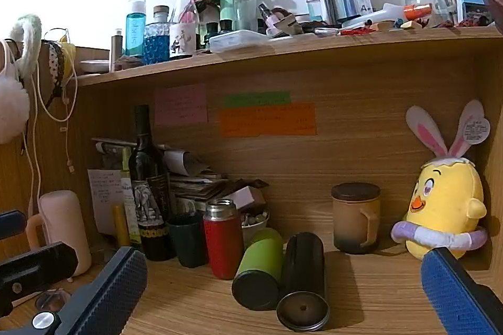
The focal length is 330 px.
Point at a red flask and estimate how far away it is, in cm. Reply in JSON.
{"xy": [224, 238], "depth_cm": 49.2}
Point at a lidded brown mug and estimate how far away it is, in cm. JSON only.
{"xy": [356, 217], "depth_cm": 54.6}
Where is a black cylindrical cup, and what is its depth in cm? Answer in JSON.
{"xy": [303, 284], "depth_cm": 37.8}
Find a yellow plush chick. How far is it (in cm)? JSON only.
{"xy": [445, 211], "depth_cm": 44.4}
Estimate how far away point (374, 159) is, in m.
0.617
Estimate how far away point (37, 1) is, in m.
0.834
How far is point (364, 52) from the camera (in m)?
0.436
